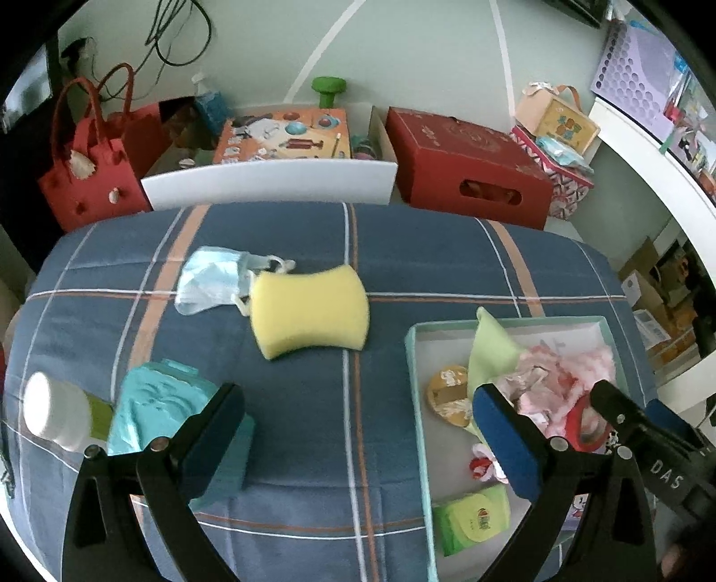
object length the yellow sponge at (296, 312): 97 mm
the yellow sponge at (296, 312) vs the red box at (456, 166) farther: The red box
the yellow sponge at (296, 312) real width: 62 mm
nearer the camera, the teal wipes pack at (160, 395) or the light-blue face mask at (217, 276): The teal wipes pack
